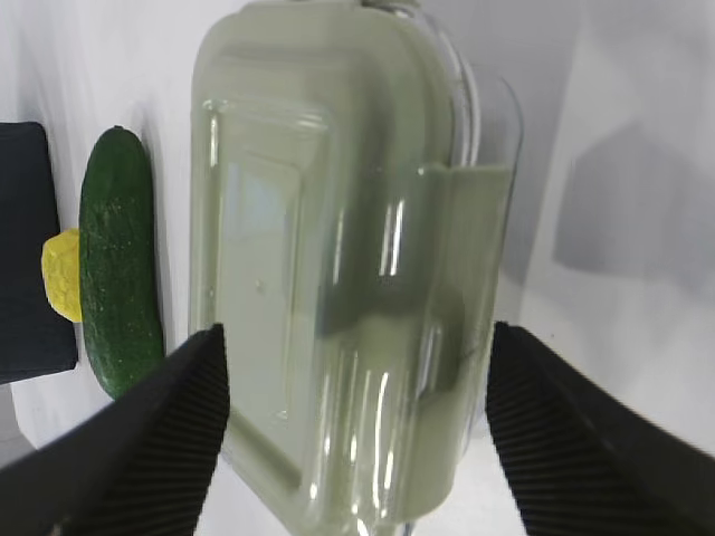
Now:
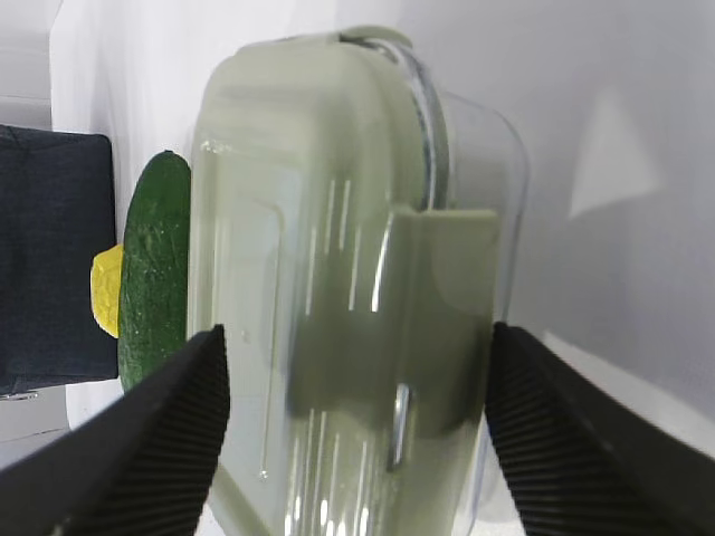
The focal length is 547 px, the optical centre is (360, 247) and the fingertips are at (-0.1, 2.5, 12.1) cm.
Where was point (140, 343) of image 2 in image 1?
[105, 319]
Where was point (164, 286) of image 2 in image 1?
[125, 261]
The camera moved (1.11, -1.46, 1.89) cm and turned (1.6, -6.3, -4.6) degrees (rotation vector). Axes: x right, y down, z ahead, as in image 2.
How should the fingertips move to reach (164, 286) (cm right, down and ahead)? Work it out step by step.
In image 1: (125, 261)
Lens distortion: small
With the camera's turn undone = (125, 261) rotated by (-1.6, 6.3, 4.6) degrees = (192, 260)
Parallax in x = 192 - 164 = 28 px
Pixels from centre = 192 - 360 = -168 px
Depth = (focal length · move right - pixels from centre · move ahead) / parallax = (547 · 1.11 - (-168) · 1.89) / 28 = (607.17 - (-317.52)) / 28 = 924.69 / 28 = 33.0 cm
Right of the camera = (x - centre x) · depth / focal length = (164 - 360) · 33.0 / 547 = -11.8 cm
Down from the camera = (y - centre y) · depth / focal length = (286 - 247) · 33.0 / 547 = 2.4 cm
Offset = (right, down, depth) - fingertips = (-11.8, 2.4, 33.0) - (-0.1, 2.5, 12.1) = (-11.7, -0.1, 20.9) cm
Would closing now pinch that exact spot? no
